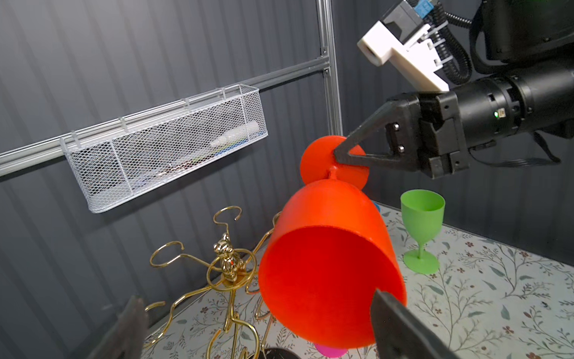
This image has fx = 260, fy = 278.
Along the viewing direction, how far away is the point at [526, 224]? -> about 70.2 centimetres
Estimate how far from the lens the point at [506, 112] is. -> about 23.7 centimetres
please estimate depth for the point at [229, 53] -> about 62.9 centimetres
